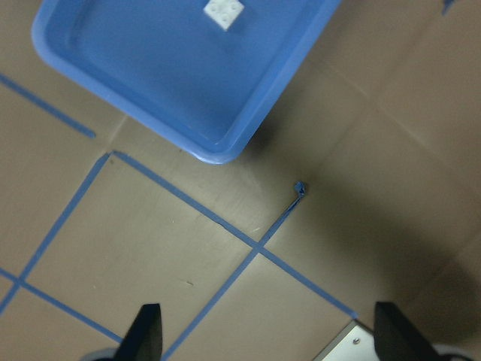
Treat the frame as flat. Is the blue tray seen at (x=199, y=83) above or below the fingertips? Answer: Above.
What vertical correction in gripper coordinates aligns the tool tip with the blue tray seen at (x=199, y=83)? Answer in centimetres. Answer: 14.4 cm up.
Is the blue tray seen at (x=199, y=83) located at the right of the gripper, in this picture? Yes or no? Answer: No.
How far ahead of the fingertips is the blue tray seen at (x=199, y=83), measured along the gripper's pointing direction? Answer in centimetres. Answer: ~26.5 cm.
